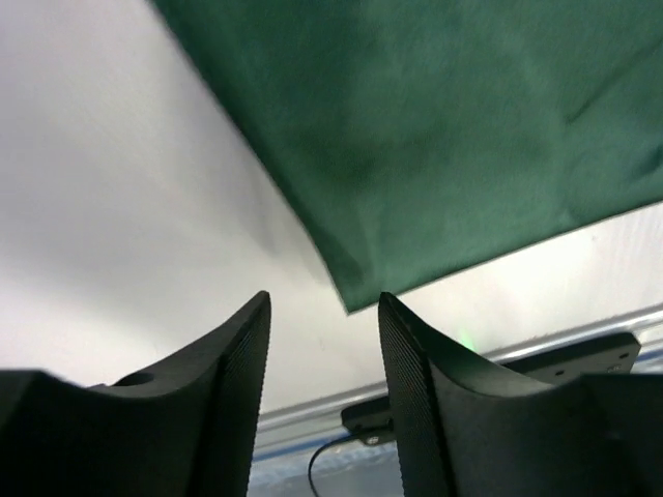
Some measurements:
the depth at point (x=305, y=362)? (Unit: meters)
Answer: 0.236 m
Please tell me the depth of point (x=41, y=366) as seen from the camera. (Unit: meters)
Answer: 0.206 m
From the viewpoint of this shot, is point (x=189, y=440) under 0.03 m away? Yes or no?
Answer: no
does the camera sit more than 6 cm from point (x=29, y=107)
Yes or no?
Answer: yes
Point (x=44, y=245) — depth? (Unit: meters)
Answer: 0.147 m
